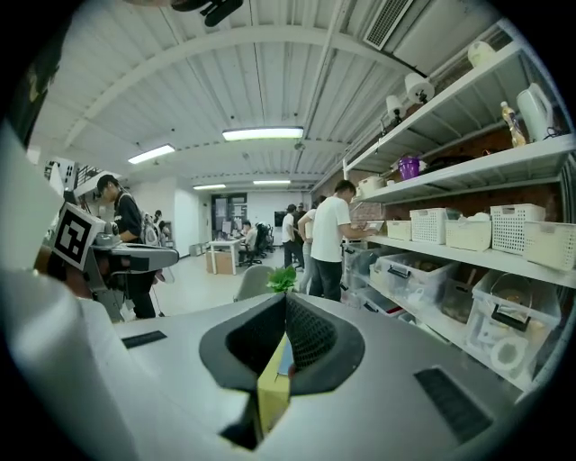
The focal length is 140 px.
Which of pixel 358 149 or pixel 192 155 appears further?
pixel 192 155

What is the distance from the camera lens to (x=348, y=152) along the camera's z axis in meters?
2.45

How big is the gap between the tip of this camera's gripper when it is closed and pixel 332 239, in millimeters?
1211

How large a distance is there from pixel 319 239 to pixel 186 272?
11.200 ft

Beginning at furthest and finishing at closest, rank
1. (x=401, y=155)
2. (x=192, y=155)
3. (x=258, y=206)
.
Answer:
(x=258, y=206) → (x=192, y=155) → (x=401, y=155)

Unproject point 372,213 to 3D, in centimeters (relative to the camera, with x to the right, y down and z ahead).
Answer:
(142.5, -22.4, 208.3)

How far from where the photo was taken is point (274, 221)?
538.0cm

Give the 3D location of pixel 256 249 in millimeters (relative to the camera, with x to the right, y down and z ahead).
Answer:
(-810, 578, 3365)

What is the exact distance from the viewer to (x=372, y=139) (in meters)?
1.84

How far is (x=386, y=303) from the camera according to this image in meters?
0.98

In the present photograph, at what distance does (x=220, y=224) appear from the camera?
17.115 feet

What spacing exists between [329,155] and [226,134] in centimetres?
258.1

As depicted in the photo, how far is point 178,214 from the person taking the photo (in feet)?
12.44

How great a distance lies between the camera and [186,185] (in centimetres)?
417.7

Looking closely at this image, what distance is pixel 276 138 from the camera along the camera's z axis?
2486mm

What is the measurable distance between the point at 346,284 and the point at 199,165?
14.857ft

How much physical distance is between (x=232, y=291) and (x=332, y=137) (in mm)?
3593

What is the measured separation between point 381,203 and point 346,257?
0.96 m

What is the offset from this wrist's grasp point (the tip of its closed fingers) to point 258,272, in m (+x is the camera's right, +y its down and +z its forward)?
(-0.257, 0.356, 1.070)

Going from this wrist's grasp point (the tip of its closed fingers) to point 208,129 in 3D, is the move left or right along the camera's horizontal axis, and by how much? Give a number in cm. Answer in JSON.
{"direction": "left", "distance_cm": 144.1}

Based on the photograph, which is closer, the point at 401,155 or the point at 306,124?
the point at 401,155

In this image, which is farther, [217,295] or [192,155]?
[192,155]

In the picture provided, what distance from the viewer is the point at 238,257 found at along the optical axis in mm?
3566

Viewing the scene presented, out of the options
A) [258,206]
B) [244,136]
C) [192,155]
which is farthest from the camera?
[258,206]

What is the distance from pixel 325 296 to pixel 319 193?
14.184 feet

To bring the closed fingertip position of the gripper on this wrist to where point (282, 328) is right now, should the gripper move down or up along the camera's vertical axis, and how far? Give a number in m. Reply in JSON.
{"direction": "down", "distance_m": 0.031}

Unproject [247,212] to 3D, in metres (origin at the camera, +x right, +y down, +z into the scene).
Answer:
(-1.597, -0.600, 5.273)
